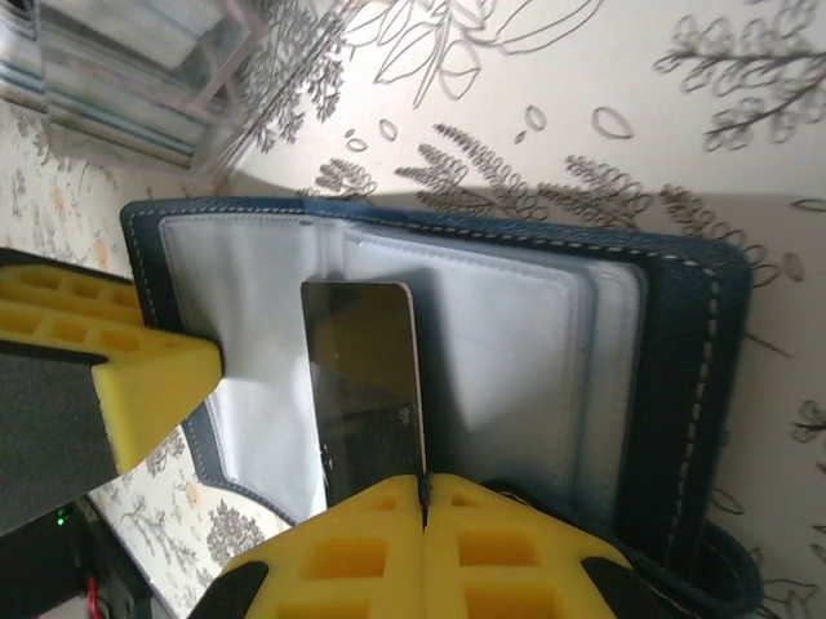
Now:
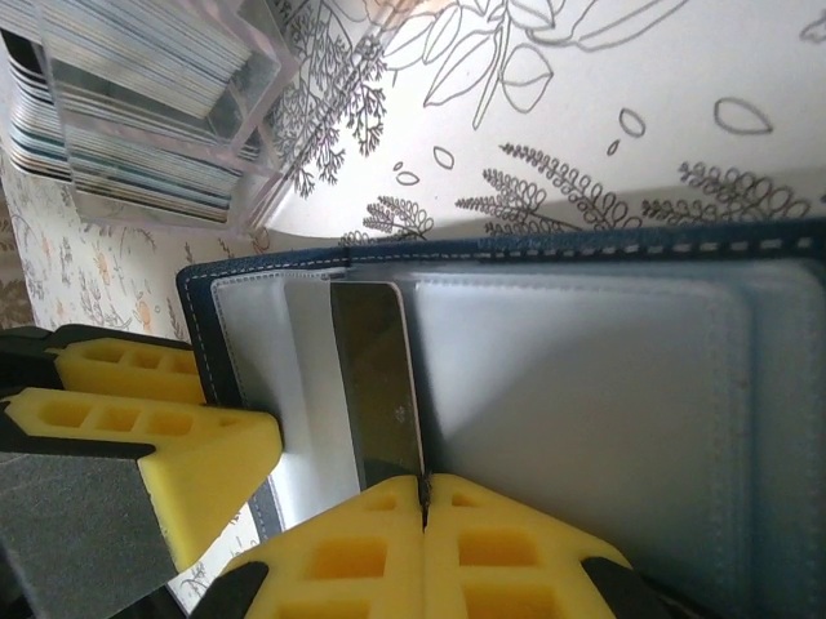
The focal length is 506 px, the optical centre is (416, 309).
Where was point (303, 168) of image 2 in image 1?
[266, 125]
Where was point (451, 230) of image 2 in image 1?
[389, 194]
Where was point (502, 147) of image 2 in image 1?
[436, 126]
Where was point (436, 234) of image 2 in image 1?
[377, 197]
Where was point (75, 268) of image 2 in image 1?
[28, 202]
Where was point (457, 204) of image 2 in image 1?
[396, 172]
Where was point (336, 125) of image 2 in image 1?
[298, 89]
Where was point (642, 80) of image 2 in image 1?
[545, 84]
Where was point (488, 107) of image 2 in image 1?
[427, 90]
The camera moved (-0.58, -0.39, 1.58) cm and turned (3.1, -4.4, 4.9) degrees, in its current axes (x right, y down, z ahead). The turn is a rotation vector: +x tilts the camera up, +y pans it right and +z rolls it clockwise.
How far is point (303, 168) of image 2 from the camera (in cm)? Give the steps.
Match in image 1: (266, 125)
Lens distortion: small
Corrected for the turn = (266, 125) rotated by (-3.1, 4.4, -4.9) degrees = (296, 170)
Parallax in x = 296 - 303 = -7 px, too small to triangulate
Depth by eye: about 12.4 cm
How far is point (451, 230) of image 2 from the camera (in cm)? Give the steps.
Match in image 1: (389, 194)
Lens distortion: small
Corrected for the turn = (389, 194) rotated by (-3.1, 4.4, -4.9) degrees = (419, 224)
Parallax in x = 419 - 451 = -32 px
Pixels from centre = 419 - 416 = 3 px
Depth = (focal length * move right - pixels from centre * move ahead) / parallax = (506 * (-0.58) - 3 * 1.58) / (-32) = (-293.48 - 4.74) / (-32) = -298.22 / (-32) = 9.3 cm
